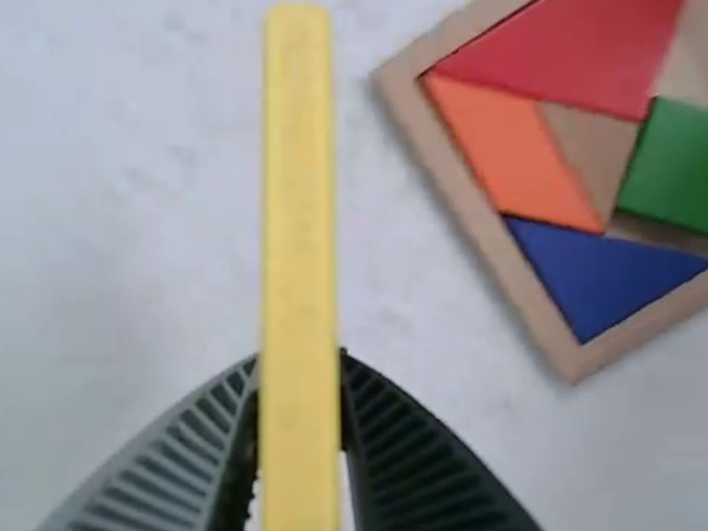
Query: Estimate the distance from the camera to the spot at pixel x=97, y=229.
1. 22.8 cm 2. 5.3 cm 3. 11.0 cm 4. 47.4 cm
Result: 1.
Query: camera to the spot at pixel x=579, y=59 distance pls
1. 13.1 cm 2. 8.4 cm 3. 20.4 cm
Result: 3.
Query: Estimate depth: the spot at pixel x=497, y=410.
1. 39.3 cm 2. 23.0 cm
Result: 2.
